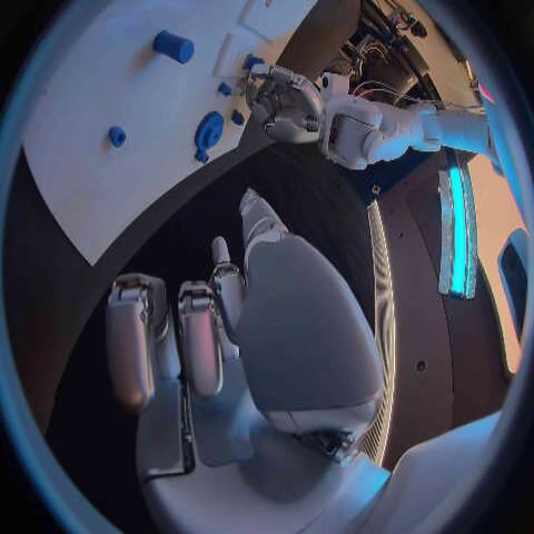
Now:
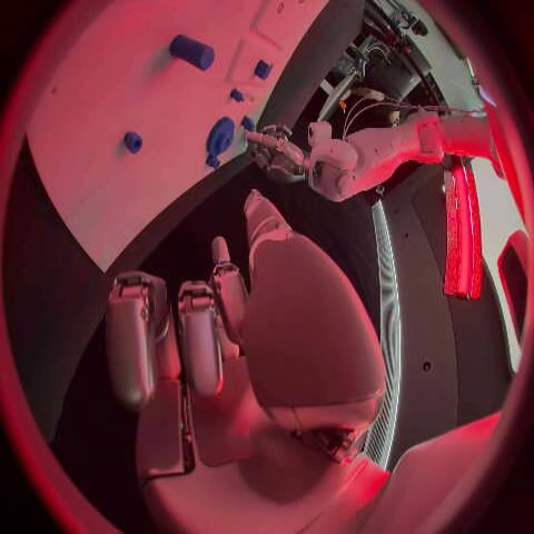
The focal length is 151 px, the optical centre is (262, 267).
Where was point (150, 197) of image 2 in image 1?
[138, 191]
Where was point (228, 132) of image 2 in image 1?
[217, 127]
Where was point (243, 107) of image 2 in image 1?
[232, 101]
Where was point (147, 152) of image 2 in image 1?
[132, 147]
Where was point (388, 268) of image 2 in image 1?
[383, 265]
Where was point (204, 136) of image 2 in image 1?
[191, 130]
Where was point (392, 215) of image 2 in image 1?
[387, 215]
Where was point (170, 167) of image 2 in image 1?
[158, 161]
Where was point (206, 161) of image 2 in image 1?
[195, 156]
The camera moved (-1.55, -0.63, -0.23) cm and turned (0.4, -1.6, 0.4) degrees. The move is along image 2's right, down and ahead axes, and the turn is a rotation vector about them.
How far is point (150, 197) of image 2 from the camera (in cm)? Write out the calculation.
Same point in image 1: (138, 191)
Lens distortion: too large to triangulate
Depth ≈ 17.0 cm
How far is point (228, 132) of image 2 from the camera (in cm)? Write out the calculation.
Same point in image 1: (217, 127)
Lens distortion: too large to triangulate
Depth ≈ 21.5 cm
